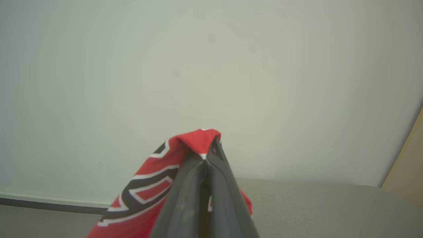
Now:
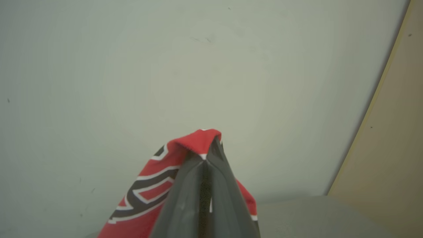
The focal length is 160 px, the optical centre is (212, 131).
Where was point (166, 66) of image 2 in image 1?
[223, 65]
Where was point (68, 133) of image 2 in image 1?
[157, 114]
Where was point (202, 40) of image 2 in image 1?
[249, 44]
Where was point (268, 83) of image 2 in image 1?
[303, 74]
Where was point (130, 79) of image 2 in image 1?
[199, 76]
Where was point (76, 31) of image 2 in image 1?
[168, 46]
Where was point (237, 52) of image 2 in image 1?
[276, 51]
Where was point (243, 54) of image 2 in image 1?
[281, 52]
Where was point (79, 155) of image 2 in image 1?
[162, 129]
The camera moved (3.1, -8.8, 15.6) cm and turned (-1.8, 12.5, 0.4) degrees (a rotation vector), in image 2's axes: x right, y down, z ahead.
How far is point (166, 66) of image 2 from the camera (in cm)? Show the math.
Same point in image 1: (223, 65)
Lens distortion: small
Without the rotation = (223, 65) rotated by (1.8, -12.5, -0.4) degrees = (187, 58)
Parallax in x = 187 - 166 = 21 px
Pixels from centre = 187 - 212 = -25 px
Depth = (focal length × move right - pixels from centre × move ahead) / parallax = (160 × 3.1 - (-25) × 15.6) / 21 = (496 - (-390)) / 21 = 886 / 21 = 42.2 cm
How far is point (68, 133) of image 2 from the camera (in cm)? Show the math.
Same point in image 1: (157, 114)
Lens distortion: too large to triangulate
Depth ≈ 39.9 cm
